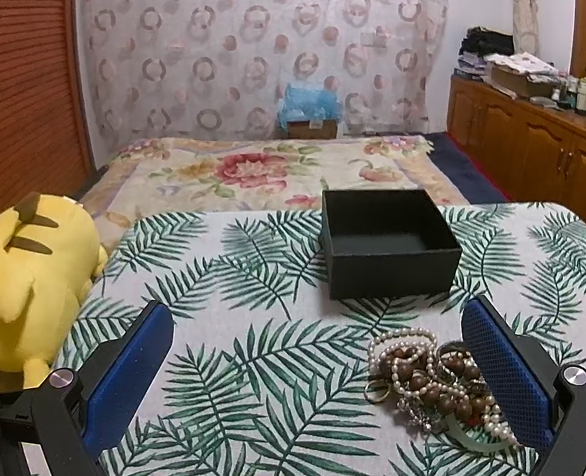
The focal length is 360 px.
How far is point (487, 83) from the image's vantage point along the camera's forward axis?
1773 mm

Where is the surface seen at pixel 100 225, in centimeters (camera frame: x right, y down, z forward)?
(-51.5, -2.1, 85.7)

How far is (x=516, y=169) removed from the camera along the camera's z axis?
5.233 feet

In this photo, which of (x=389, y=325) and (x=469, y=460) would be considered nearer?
(x=469, y=460)

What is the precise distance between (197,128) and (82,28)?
3.446 ft

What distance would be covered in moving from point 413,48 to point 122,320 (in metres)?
2.265

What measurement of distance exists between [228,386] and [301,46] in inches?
83.04

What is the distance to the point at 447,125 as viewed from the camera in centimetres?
225.8

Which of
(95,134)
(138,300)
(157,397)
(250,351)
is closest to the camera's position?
(157,397)

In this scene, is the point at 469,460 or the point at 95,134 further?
the point at 95,134

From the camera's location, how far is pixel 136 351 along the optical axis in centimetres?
9.1

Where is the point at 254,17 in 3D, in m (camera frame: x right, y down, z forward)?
(-0.246, -1.289, 1.818)

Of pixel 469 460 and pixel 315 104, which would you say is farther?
pixel 315 104

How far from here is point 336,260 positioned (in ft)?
1.045

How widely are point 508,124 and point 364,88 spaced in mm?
935

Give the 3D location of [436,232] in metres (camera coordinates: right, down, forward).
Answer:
(0.161, -0.004, 0.379)

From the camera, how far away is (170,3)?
66.56 inches

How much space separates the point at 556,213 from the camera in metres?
0.463

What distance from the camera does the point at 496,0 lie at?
176.7 centimetres

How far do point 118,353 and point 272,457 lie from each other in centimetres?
18.5

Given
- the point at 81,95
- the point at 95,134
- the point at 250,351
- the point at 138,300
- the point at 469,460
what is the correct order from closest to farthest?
the point at 469,460 → the point at 250,351 → the point at 138,300 → the point at 81,95 → the point at 95,134

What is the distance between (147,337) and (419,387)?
0.205m

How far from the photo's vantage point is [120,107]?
6.576 ft
